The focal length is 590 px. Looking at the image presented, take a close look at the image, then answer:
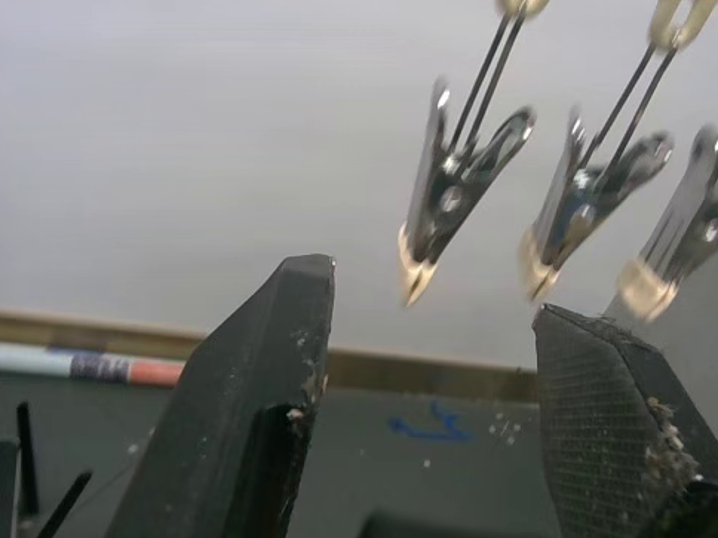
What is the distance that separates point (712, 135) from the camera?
0.135 metres

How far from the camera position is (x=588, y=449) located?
0.079 metres

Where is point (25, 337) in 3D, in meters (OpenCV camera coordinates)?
(-0.504, 0.104, 0.913)

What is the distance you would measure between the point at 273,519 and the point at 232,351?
0.066 ft

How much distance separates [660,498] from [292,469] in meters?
0.042

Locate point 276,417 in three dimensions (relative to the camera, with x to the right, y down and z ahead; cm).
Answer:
(-0.9, 1.6, 6.5)

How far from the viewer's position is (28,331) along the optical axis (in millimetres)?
906

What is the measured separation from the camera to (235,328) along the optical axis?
3.00 inches

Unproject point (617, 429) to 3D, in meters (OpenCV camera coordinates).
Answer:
(0.033, 0.020, 0.072)

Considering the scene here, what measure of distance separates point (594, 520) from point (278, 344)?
0.047 metres

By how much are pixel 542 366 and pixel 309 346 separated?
0.153ft

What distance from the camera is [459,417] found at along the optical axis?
1080 millimetres

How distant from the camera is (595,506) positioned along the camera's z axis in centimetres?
7.4

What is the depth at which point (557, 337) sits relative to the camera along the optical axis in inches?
3.76

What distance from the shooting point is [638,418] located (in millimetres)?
69

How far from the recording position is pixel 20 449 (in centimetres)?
77.3
